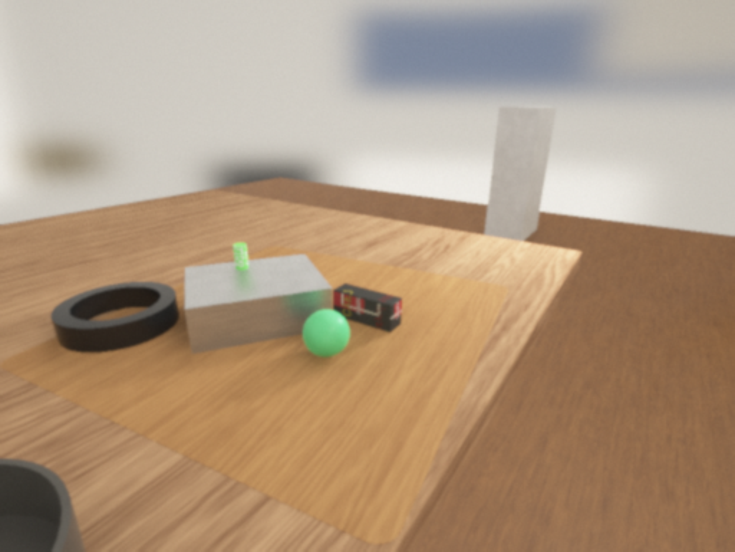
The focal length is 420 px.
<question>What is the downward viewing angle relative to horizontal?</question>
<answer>about 22°</answer>
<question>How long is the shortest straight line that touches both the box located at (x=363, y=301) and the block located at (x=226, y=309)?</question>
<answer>about 0.9 cm</answer>
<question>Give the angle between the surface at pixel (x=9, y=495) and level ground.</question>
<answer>about 88°</answer>
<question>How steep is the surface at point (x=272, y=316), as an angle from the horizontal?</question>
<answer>about 90°</answer>
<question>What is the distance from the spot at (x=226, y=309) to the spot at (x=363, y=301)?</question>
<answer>about 12.6 cm</answer>
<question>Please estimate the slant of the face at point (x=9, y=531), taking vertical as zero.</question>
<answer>about 90°</answer>
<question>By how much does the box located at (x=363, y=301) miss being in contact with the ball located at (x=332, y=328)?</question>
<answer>about 4.1 cm</answer>
